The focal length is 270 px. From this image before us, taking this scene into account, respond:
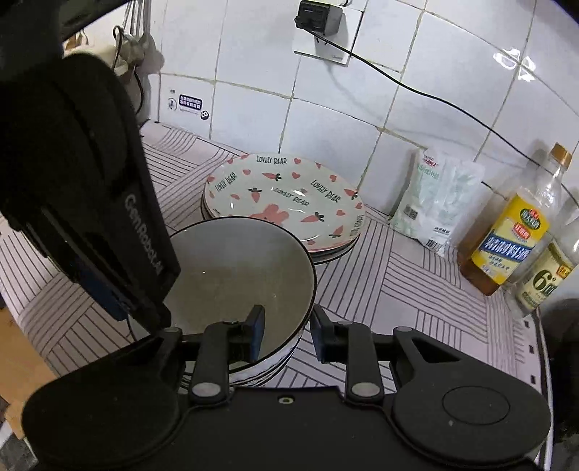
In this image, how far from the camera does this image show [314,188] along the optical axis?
381 mm

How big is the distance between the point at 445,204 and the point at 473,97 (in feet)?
0.548

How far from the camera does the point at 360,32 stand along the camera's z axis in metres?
0.271

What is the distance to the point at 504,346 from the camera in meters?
0.281

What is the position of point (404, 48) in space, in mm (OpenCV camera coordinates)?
(161, -278, 262)

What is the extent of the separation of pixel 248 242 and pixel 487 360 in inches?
13.30

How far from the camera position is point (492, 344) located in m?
0.280

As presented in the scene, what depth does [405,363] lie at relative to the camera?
0.071 meters

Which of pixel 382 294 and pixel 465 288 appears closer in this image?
pixel 382 294

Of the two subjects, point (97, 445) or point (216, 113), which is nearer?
point (97, 445)

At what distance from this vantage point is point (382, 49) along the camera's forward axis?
277mm

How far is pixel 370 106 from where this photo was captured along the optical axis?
1.121 feet

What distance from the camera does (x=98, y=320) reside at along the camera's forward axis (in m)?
0.210

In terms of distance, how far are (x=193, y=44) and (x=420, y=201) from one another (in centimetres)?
47.8

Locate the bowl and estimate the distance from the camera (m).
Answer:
(239,268), 0.186 m

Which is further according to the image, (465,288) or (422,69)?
(465,288)

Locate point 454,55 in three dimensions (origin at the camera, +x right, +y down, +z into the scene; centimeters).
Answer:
(22.6, -26.5, 23.5)
